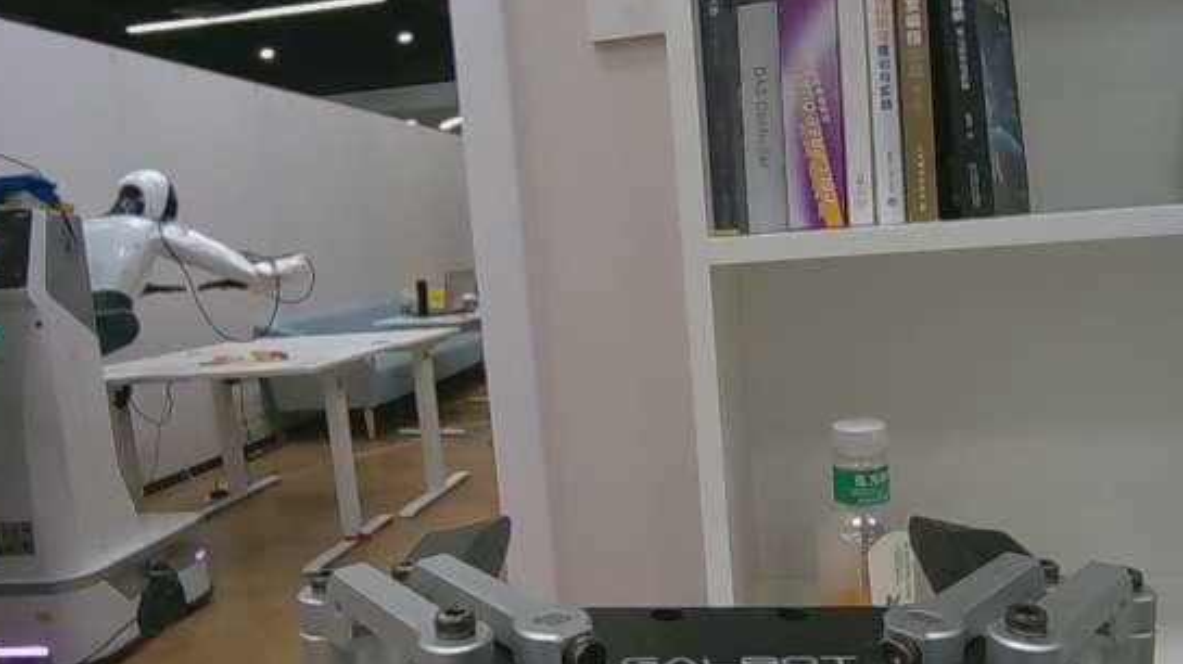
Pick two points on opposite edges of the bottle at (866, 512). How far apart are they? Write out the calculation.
Real size ≈ 4.0 cm
Edge pixels: (831, 510), (888, 514)
Size in the image = sqrt((888 - 831)^2 + (514 - 510)^2) = 57 px
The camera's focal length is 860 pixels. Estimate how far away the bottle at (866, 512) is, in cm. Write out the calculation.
Distance = focal length * real size / size in the image = 860 * 4.0 / 57 = 60.4 cm
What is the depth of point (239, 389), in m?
4.76
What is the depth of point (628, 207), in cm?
82.8
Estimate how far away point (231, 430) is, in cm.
389.4
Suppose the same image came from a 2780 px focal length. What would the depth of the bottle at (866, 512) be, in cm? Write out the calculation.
Distance = focal length * real size / size in the image = 2780 * 4.0 / 57 = 195.1 cm
